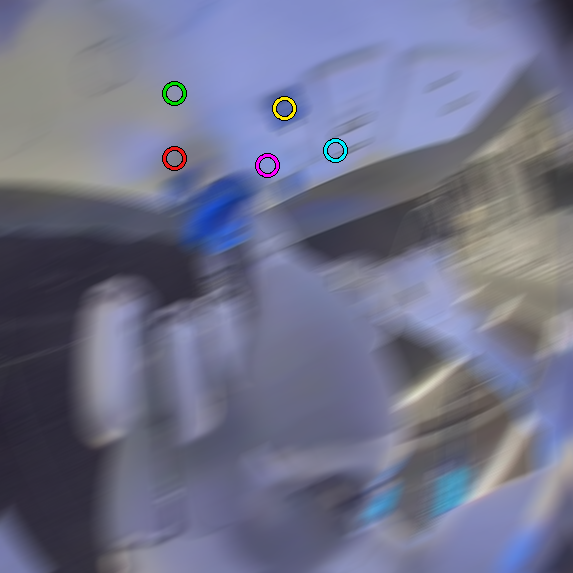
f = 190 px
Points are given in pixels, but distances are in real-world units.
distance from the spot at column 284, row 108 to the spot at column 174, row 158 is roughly 8.7 centimetres
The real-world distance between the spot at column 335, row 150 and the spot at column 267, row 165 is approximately 7.0 centimetres.
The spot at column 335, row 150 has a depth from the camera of 16.6 centimetres.
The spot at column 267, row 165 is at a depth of 17.3 centimetres.
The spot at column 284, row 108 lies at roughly 9.7 centimetres from the camera.
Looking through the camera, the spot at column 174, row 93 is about 6.7 centimetres away.
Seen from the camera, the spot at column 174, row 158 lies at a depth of 11.2 centimetres.
